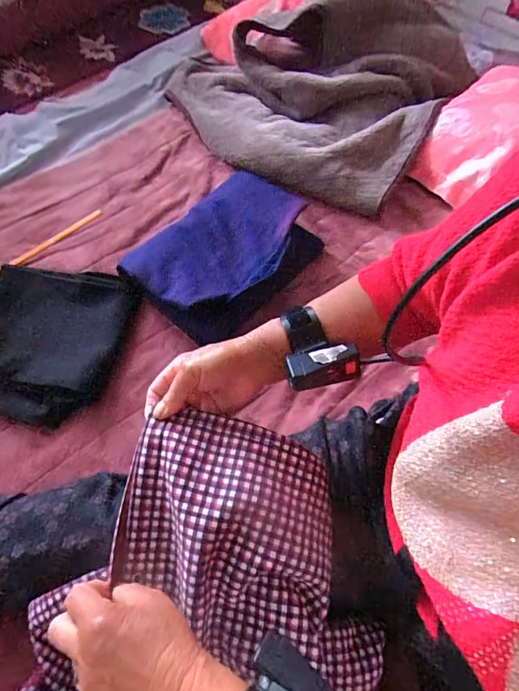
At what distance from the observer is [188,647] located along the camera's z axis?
0.295 metres

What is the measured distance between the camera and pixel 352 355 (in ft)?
1.285

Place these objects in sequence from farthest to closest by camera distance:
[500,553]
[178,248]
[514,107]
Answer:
1. [514,107]
2. [178,248]
3. [500,553]

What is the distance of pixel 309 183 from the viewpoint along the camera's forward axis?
813 mm

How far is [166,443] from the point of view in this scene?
397 mm

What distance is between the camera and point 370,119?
35.07 inches

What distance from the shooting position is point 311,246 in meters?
0.770

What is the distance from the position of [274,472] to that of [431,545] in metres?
0.142

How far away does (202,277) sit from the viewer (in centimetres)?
71.3

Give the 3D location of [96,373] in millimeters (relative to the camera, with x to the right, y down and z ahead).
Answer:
(-267, 45, 658)

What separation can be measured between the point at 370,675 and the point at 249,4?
1.469 metres

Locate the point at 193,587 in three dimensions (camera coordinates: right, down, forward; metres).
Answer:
(-0.059, 0.212, 0.357)

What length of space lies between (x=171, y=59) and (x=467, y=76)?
75.5 cm

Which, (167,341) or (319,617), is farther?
(167,341)

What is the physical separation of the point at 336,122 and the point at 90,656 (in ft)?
3.058

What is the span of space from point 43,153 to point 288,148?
0.546 m

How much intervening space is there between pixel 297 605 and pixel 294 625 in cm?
1.6

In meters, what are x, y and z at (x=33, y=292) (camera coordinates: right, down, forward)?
(-0.383, -0.089, 0.678)

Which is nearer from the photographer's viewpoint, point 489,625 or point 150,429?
point 489,625

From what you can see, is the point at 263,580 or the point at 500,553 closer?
the point at 500,553

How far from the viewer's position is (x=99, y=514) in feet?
1.544

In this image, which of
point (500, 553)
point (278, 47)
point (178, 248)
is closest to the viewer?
point (500, 553)

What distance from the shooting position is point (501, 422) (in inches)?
9.65
